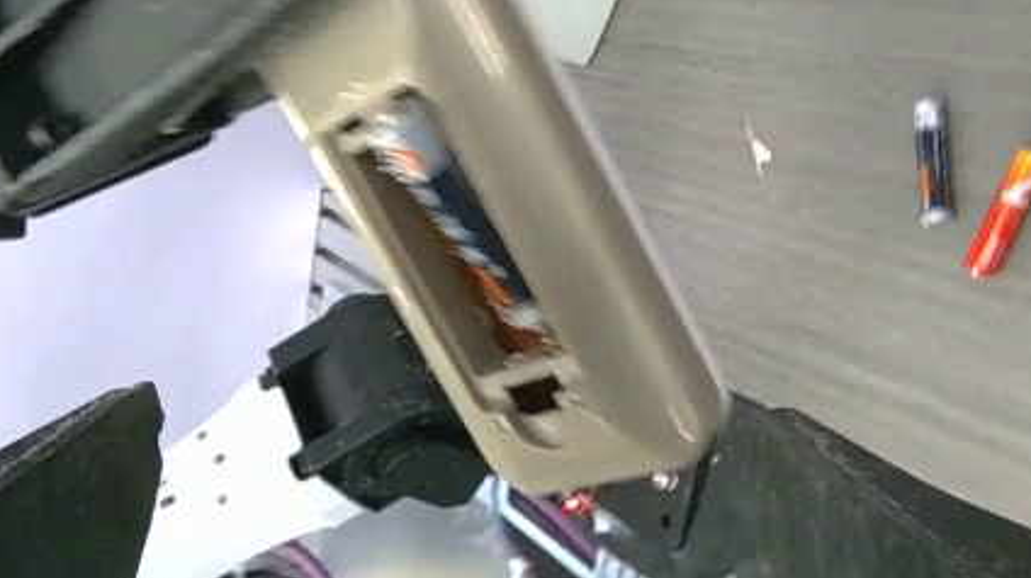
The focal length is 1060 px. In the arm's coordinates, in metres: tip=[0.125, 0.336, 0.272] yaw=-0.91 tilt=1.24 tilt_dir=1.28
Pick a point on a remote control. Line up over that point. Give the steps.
Remote control: pixel (538, 273)
Where the gripper would land: (659, 415)
Offset right in the image: about -0.008 m
Offset up in the image: about 0.023 m
Image right, in the arm's axes = (cos(yaw), sin(yaw)) = (cos(-0.91), sin(-0.91)) = (0.614, -0.790)
Image up, in the arm's axes = (-sin(yaw), cos(yaw)) = (0.790, 0.614)
Move = offset right * image right + offset up * image up = -0.008 * (0.614, -0.790) + 0.023 * (0.790, 0.614) = (0.013, 0.020) m
New position = tip + move = (0.125, 0.336) + (0.013, 0.020) = (0.138, 0.356) m
Length of the move = sqrt(0.013^2 + 0.020^2) = 0.024 m
Lined up before moving (within 0.02 m)? 0.024 >= 0.02, so no
